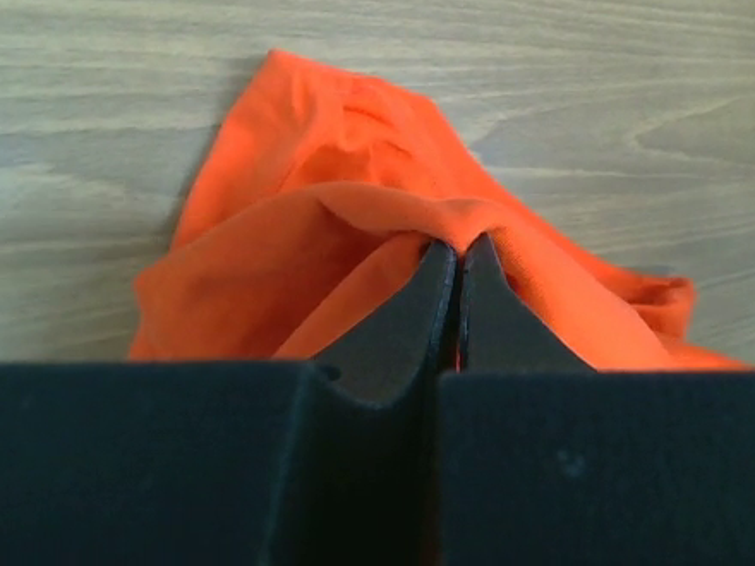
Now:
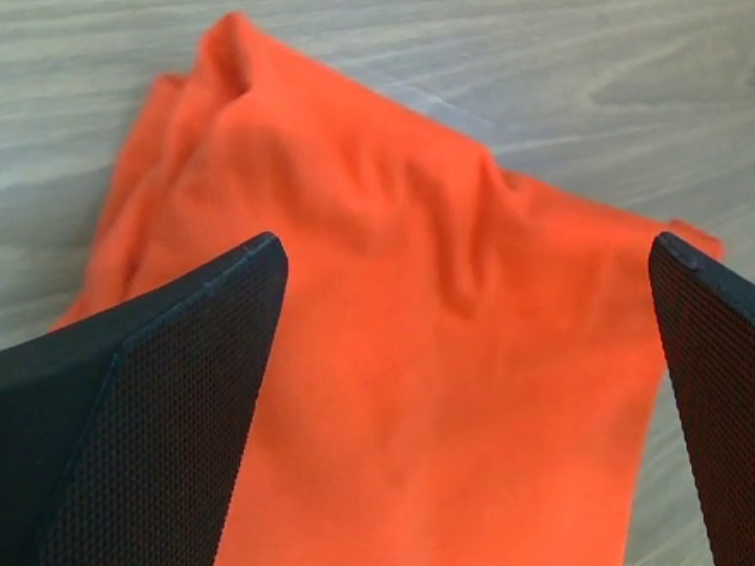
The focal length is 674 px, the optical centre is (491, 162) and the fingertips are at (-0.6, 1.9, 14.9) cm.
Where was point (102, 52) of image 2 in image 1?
[220, 22]
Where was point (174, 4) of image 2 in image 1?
out of view
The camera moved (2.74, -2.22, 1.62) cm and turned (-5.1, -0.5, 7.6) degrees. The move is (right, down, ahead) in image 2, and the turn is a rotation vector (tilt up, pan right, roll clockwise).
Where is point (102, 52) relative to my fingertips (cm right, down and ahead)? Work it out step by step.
In image 1: (220, 22)
Lens distortion: small
Without the rotation = (220, 22) rotated by (5.1, 0.5, -7.6) degrees = (201, -3)
Shift in x = 201 − 102 = 99 px
Pixels from centre = 201 − 491 = -290 px
Depth = (focal length × move right − pixels from centre × move ahead) / shift = (674 × 2.74 − (-290) × 1.62) / 99 = (1846.76 − (-469.8)) / 99 = 2316.56 / 99 = 23.4 cm
Right of the camera ≈ -13.7 cm
Down from the camera ≈ -3.9 cm
From the fingertips = (right, down, depth) − fingertips = (-13.7, -3.9, 23.4) − (-0.6, 1.9, 14.9) = (-13.1, -5.8, 8.5) cm
Between the fingers? no
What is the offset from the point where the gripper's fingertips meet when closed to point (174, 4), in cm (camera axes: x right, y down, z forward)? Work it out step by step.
In image 1: out of view, so can't triangulate
Estimated depth ≈ 24.0 cm
Right of the camera = (x − centre x) × depth / focal length = (174 − 491) × 24.0 / 674 = -11.3 cm
Down from the camera = (y − centre y) × depth / focal length = (4 − 162) × 24.0 / 674 = -5.6 cm
From the fingertips = (right, down, depth) − fingertips = (-11.3, -5.6, 24.0) − (-0.6, 1.9, 14.9) = (-10.7, -7.5, 9.1) cm
Between the fingers? no
